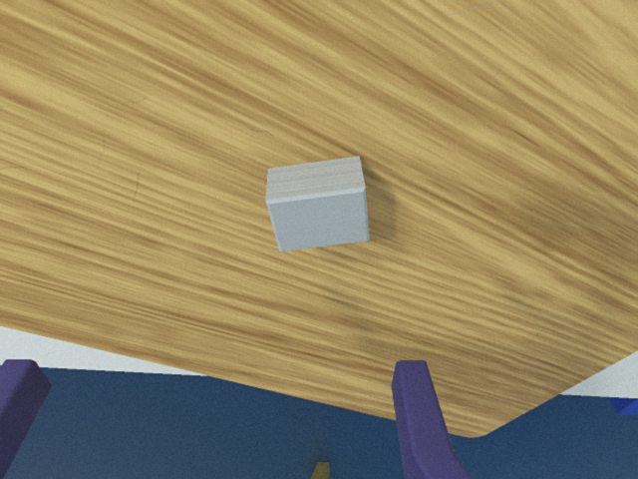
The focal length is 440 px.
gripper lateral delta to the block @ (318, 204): Right 2.9 centimeters
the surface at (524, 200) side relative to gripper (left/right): Right
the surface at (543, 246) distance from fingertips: 23.5 centimeters
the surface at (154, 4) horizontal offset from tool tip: Left 3.8 centimeters
